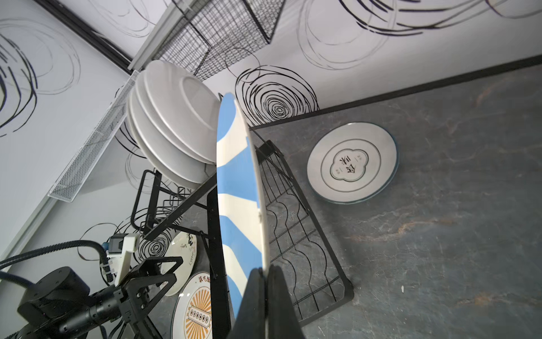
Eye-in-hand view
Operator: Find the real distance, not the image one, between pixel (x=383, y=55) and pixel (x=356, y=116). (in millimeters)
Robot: 135 mm.
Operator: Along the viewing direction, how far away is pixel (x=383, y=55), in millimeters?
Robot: 431 mm.
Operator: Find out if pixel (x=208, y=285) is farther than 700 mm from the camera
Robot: No.
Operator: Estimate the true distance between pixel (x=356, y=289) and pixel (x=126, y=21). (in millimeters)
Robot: 892 mm.
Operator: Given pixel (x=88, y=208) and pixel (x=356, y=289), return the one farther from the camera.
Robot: Pixel (x=88, y=208).
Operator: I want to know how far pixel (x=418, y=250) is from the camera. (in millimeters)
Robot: 308 mm.
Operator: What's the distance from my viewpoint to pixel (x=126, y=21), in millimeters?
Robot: 582 mm.
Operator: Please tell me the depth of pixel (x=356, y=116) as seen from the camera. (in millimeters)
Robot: 499 mm.
